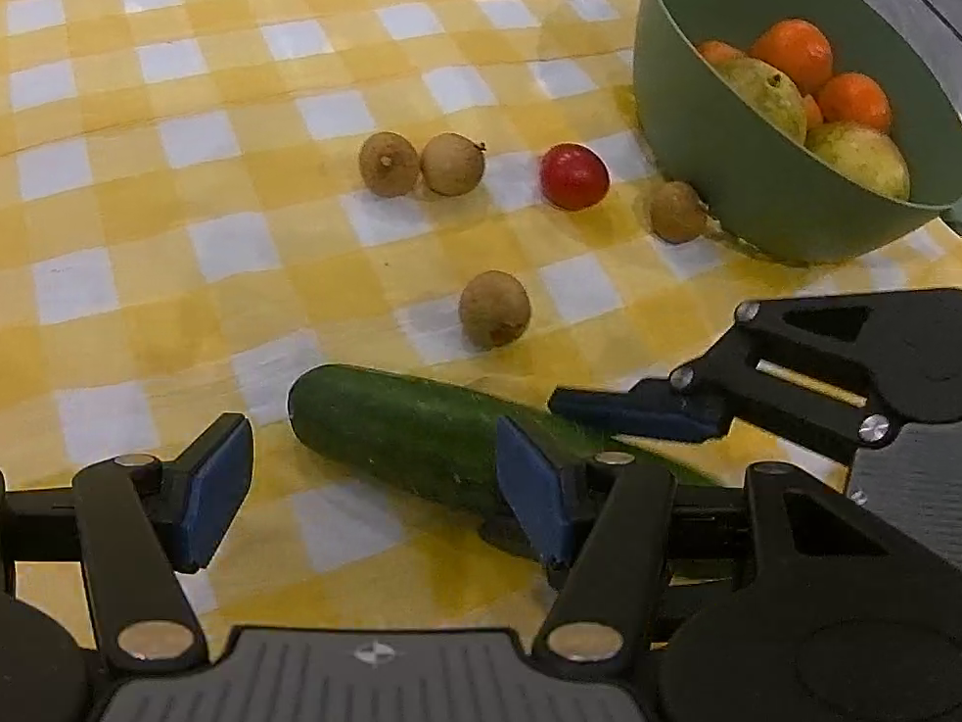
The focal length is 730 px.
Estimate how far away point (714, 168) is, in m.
0.288
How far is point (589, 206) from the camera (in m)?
0.308
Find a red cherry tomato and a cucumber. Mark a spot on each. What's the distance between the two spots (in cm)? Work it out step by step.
Red cherry tomato: at (573, 177), depth: about 30.1 cm
Cucumber: at (416, 433), depth: about 20.2 cm
Gap in the image plane: about 11.0 cm
Depth gap = 30.1 - 20.2 = 9.9 cm
Distance = sqrt(gap in the image plane^2 + depth gap^2) = sqrt(11.0^2 + 9.9^2) = 14.8 cm
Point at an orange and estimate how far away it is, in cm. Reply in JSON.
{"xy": [797, 49], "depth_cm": 30.5}
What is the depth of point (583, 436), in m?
0.202
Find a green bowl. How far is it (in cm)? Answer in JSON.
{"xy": [774, 195], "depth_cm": 27.1}
